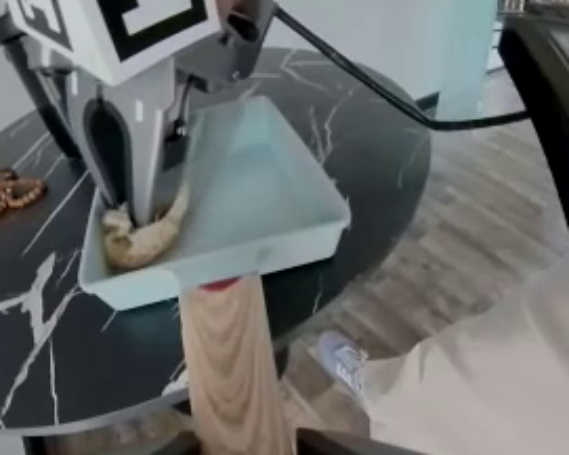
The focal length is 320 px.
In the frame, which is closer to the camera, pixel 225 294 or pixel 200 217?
pixel 225 294

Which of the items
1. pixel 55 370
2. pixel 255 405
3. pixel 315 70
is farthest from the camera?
pixel 315 70

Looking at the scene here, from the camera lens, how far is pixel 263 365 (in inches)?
4.15

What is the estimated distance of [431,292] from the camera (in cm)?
89.4

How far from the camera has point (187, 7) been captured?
0.124 meters

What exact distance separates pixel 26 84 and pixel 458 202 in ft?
4.224

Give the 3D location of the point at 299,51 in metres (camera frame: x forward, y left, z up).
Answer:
(0.550, -0.031, 0.318)

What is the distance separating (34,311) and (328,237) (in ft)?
0.697

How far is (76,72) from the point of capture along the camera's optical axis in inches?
6.69

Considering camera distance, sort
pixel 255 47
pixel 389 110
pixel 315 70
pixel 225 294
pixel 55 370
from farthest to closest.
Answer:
pixel 315 70 > pixel 389 110 > pixel 255 47 > pixel 55 370 > pixel 225 294

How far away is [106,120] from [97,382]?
0.553ft

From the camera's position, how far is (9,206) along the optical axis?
0.966 feet

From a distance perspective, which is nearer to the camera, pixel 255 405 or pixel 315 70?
pixel 255 405

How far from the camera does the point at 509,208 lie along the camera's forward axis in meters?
1.134

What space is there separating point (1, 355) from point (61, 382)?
0.066 m

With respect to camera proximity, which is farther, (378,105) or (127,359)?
(378,105)

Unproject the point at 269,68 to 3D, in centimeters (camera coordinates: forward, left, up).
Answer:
(49.0, 1.9, 25.5)

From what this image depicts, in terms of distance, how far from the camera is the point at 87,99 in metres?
0.175

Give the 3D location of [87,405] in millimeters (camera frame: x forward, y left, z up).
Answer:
(136, 108, -96)

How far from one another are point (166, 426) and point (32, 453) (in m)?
0.412

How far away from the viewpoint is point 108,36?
0.102 m

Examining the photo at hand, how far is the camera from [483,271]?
37.00 inches

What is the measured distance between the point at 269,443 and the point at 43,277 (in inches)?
8.92
